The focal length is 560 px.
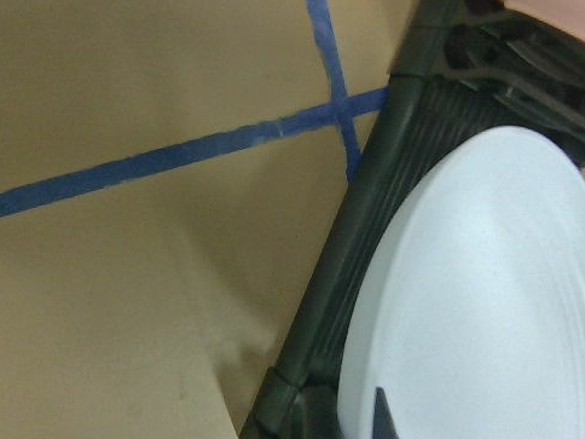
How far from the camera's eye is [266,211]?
0.257m

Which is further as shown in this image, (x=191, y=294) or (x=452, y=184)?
(x=191, y=294)

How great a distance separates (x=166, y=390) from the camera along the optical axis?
0.841 feet

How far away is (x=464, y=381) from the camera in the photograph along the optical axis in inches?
7.99

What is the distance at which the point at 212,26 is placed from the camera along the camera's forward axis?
23.9 centimetres

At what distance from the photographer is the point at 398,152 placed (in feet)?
0.804

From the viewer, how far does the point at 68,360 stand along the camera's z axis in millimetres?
242

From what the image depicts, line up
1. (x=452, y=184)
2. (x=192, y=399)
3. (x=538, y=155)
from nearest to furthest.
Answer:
(x=452, y=184) → (x=538, y=155) → (x=192, y=399)

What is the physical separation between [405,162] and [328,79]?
5.3 cm

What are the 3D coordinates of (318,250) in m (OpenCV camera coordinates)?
(0.012, 0.015, 0.266)

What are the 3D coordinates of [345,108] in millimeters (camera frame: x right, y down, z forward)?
(25, -52, 262)

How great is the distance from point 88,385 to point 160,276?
0.057 meters

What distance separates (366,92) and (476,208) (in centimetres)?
9.1

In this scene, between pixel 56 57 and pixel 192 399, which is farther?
pixel 192 399

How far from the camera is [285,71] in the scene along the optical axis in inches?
9.88

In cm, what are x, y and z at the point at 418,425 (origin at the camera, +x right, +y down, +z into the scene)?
(4.2, 6.9, 18.6)

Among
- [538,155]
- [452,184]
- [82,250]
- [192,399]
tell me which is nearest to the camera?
[452,184]

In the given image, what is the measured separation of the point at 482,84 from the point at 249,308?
0.461 ft

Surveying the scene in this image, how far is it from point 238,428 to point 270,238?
0.093 meters

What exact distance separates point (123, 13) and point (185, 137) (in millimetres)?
54

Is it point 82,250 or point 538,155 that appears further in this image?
point 82,250

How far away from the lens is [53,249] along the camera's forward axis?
0.766ft

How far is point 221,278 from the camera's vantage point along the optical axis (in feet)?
0.838
